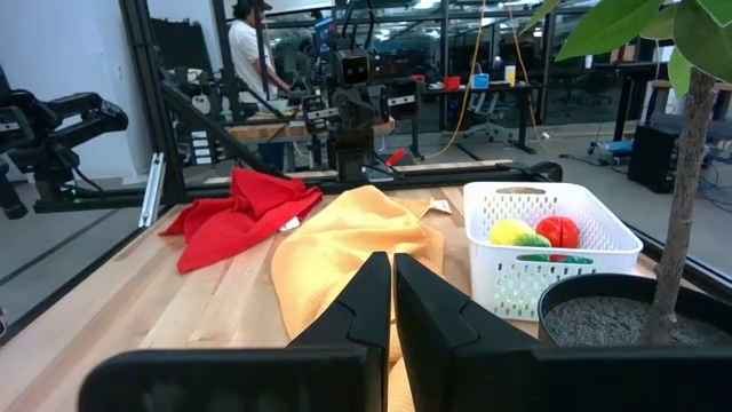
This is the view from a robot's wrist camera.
[request] How far is the black pot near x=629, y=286 laterally from where the fingertips are? Roughly is fine.
[reply] right 170 mm
[request] In the approach direction, what's the distance between the fingertips and the black pot? Roughly is fine.
[reply] roughly 120 mm
[request] Vertical offset of the black pot w.r.t. gripper axis, gripper frame. Roughly is fine.
[reply] down 85 mm
